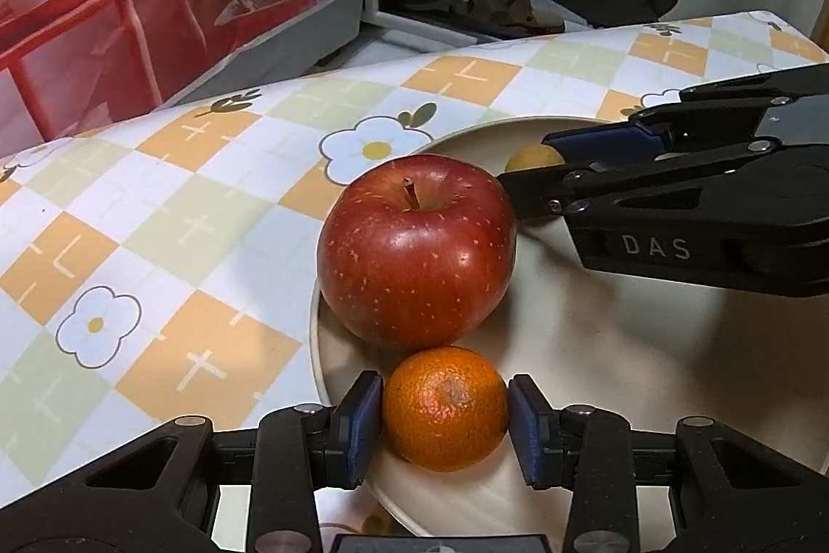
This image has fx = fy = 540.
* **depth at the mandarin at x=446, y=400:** 14.0 cm
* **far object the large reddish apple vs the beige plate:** the beige plate
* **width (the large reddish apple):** 5.8 cm
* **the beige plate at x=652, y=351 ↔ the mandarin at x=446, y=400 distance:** 9.2 cm
